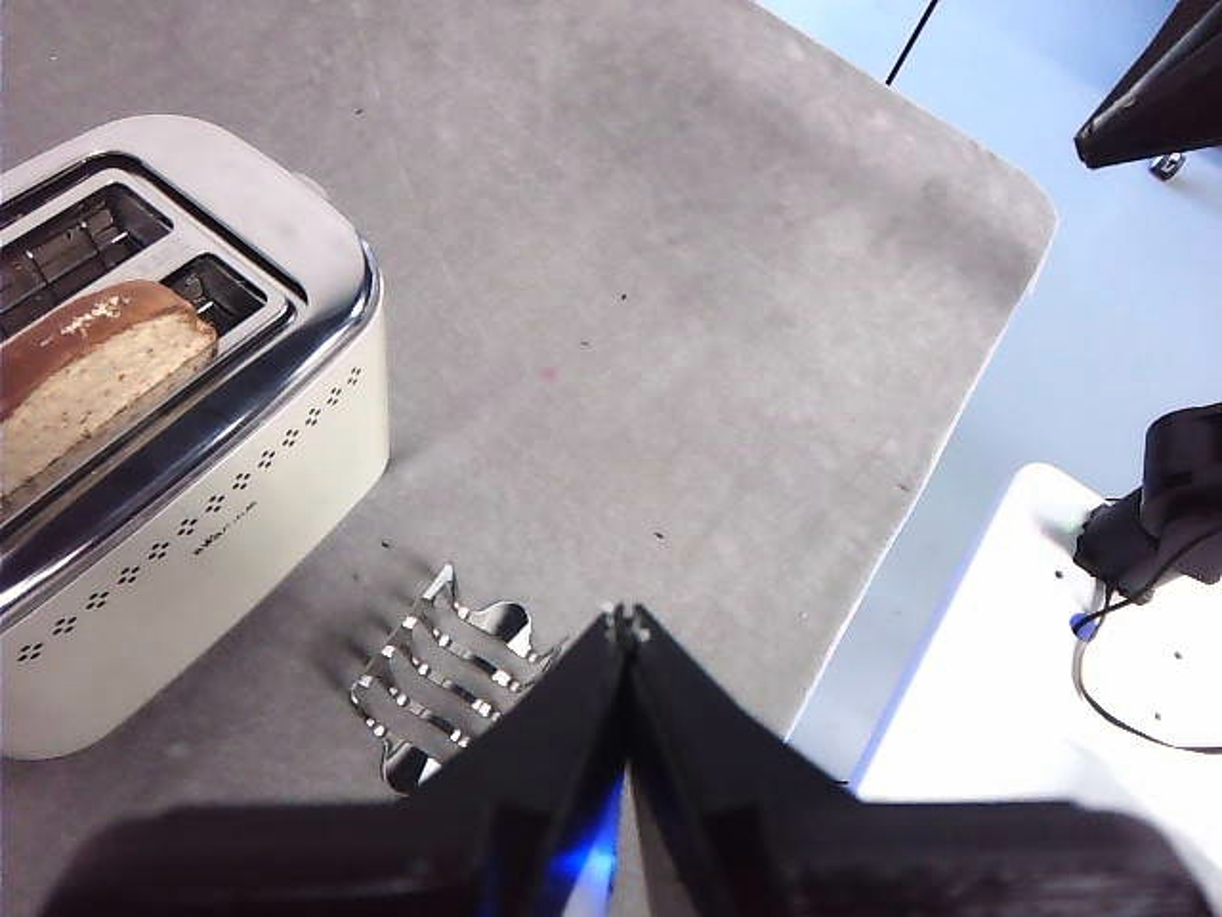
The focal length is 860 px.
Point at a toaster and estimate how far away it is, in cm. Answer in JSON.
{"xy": [159, 539], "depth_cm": 33.2}
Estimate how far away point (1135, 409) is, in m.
1.675
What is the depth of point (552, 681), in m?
0.104
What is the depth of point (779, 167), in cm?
73.1
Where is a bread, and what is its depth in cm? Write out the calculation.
Pixel: (90, 367)
Edge pixels: (39, 319), (119, 429)
Size in the image = √((119 - 39)² + (429 - 319)²) = 136 px
Physical size ≈ 4.6 cm
Depth = focal length × physical size / size in the image = 860 × 4.6 / 136 = 29.1 cm
